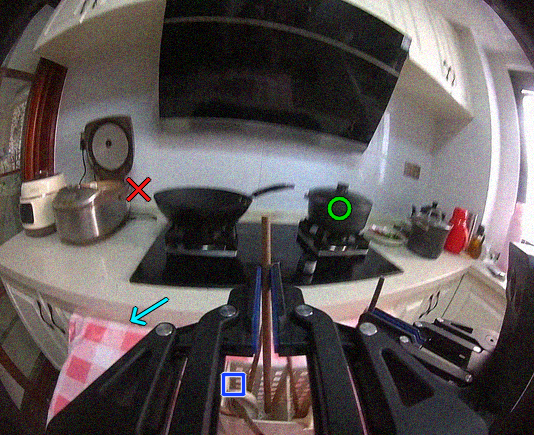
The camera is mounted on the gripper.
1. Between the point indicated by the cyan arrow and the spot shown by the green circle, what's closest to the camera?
the point indicated by the cyan arrow
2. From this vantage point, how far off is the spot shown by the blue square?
21.5cm
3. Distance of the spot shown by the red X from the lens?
80.4cm
